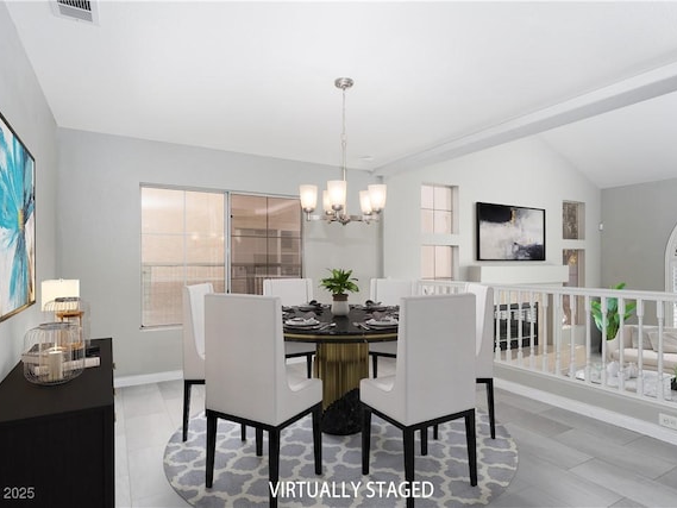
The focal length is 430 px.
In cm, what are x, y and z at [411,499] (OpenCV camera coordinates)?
(34, 115, 198)

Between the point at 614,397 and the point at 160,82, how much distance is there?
394 centimetres

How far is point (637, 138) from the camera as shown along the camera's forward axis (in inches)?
241

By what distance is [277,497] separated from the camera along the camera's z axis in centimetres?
213

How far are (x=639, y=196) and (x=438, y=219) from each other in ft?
12.7

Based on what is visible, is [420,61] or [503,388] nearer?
[420,61]

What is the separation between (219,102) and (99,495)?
9.03ft

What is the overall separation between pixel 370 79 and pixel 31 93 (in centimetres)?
217

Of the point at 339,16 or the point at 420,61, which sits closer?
the point at 339,16

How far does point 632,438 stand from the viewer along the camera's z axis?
9.17 ft

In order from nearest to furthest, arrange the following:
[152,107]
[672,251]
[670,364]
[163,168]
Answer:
[152,107]
[163,168]
[670,364]
[672,251]

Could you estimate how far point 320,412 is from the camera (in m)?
2.40

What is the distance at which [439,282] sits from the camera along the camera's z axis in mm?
4728

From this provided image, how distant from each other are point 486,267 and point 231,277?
3587mm

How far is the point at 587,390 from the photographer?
10.6ft

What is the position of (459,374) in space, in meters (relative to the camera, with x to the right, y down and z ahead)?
(0.64, 0.63, 2.21)

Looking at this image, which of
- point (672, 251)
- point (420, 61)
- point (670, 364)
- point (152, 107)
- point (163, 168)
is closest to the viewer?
point (420, 61)

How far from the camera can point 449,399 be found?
7.18 feet

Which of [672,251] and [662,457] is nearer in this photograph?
[662,457]

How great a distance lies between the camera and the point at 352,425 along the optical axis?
2988mm

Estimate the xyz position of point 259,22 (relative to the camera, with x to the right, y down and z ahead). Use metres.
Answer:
(-0.41, -1.21, 2.24)

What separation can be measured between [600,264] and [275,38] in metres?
7.62

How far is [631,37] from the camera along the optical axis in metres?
2.31
